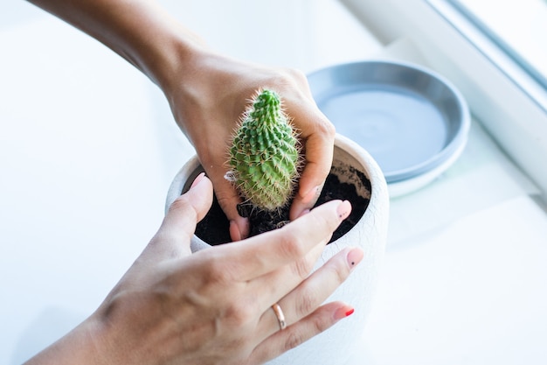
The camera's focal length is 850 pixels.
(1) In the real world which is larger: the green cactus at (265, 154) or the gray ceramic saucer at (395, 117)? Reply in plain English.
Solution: The larger object between the green cactus at (265, 154) and the gray ceramic saucer at (395, 117) turns out to be the gray ceramic saucer.
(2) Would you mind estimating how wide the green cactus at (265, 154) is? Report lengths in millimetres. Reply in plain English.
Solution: The true width of the green cactus at (265, 154) is 42 millimeters.
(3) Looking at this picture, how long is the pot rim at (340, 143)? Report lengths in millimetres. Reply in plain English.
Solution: The estimate for the length of the pot rim at (340, 143) is 140 millimeters.
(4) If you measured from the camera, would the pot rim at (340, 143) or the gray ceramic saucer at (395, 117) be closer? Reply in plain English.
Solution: Checking the pot rim at (340, 143) against the gray ceramic saucer at (395, 117), the one with less depth is the pot rim.
